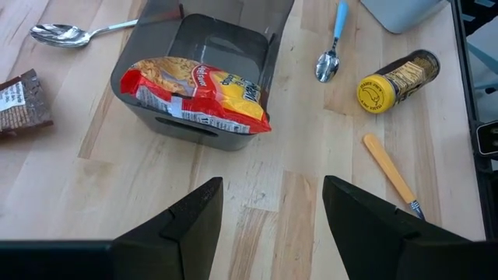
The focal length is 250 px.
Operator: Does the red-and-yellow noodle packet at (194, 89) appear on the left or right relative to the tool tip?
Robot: The red-and-yellow noodle packet at (194, 89)? left.
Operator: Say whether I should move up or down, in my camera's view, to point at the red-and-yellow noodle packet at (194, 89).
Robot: Looks like up.
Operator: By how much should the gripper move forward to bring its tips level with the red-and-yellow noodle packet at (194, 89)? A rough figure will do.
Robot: About 10 cm.
